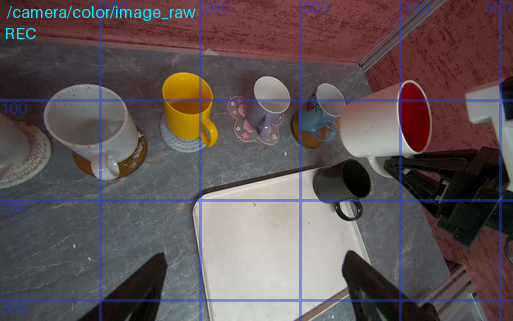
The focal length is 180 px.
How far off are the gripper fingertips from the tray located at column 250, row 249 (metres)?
~0.294 meters.
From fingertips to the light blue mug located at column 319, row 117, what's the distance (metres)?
~0.378 meters.
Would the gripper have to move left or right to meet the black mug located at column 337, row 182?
Right.
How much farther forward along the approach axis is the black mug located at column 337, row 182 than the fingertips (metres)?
~0.263 meters.
